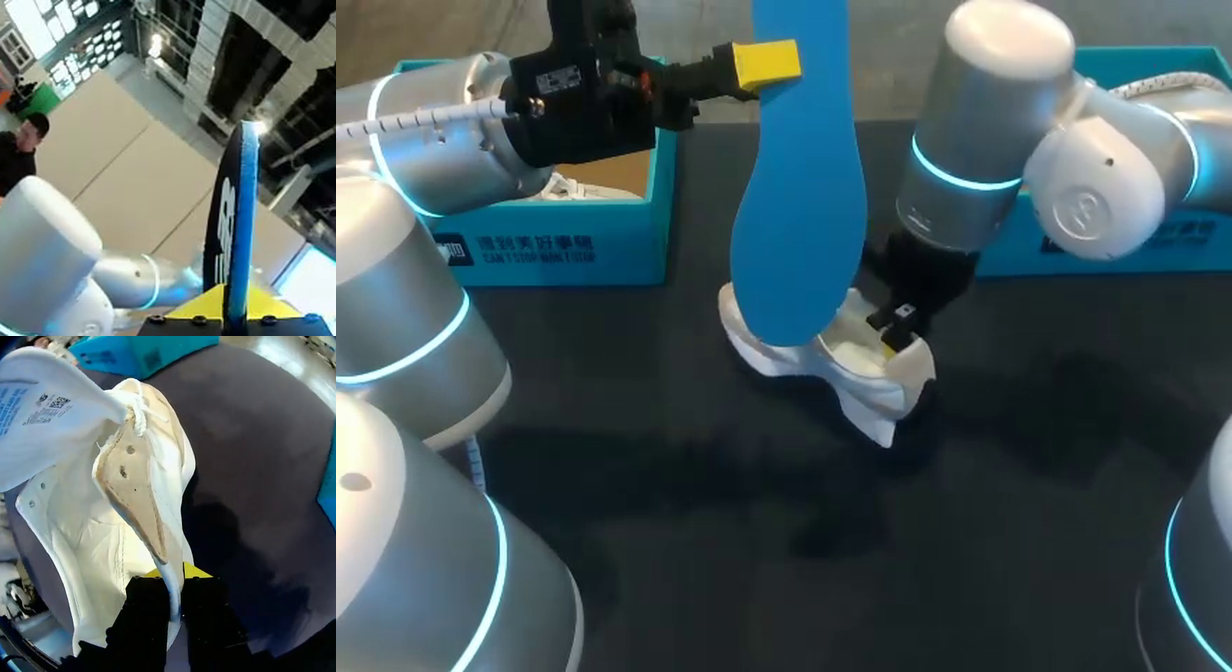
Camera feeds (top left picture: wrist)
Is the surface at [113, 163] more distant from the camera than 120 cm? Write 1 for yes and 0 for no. 1
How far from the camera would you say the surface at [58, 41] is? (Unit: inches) 232 in.
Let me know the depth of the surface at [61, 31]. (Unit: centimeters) 579 cm.
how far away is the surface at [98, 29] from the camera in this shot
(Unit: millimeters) 6355 mm.
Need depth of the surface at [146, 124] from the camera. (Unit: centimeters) 255 cm.
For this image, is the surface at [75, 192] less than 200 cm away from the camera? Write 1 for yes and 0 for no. 0
